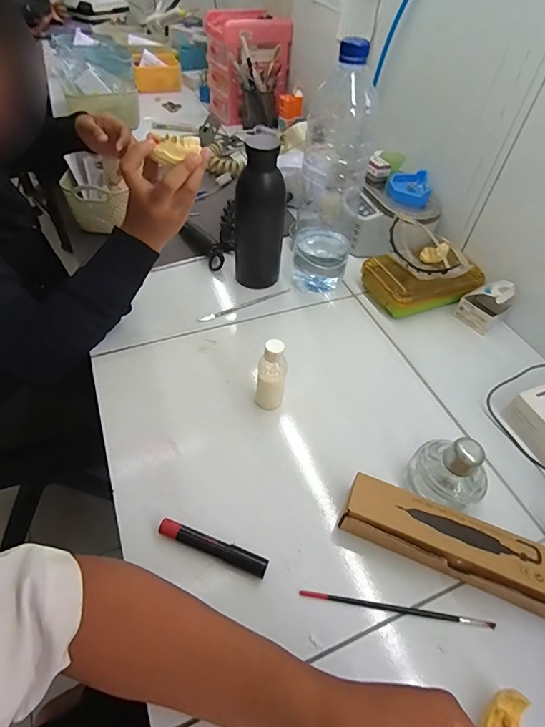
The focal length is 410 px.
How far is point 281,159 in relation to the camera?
0.791 meters

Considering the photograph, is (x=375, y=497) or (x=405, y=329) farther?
(x=405, y=329)

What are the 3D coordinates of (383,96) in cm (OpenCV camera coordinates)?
(19.9, -48.2, 73.2)

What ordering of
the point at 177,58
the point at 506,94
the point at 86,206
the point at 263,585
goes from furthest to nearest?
the point at 177,58 > the point at 86,206 > the point at 506,94 > the point at 263,585

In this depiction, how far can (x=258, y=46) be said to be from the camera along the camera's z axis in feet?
3.173

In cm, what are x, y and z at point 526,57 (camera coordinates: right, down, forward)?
(30.5, -36.8, 48.9)

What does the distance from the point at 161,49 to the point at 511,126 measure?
1.141m

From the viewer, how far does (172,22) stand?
1.433 metres

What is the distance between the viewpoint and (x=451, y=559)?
36.3 centimetres

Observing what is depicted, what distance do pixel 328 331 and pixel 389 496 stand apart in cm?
27.2

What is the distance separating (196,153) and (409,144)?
1.430ft

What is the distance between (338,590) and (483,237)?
54.7cm

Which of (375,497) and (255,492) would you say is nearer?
(375,497)

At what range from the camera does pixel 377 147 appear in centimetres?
76.9

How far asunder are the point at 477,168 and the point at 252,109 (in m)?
0.655

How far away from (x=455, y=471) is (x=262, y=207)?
0.408 meters

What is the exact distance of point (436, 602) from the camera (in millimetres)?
371

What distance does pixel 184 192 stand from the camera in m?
0.454

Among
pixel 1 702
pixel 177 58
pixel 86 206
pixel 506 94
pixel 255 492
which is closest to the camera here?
pixel 1 702

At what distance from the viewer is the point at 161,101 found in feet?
3.704

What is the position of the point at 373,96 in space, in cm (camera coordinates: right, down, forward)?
(18.5, -48.6, 74.2)

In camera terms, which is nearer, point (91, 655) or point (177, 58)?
point (91, 655)

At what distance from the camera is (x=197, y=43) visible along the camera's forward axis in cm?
124.6
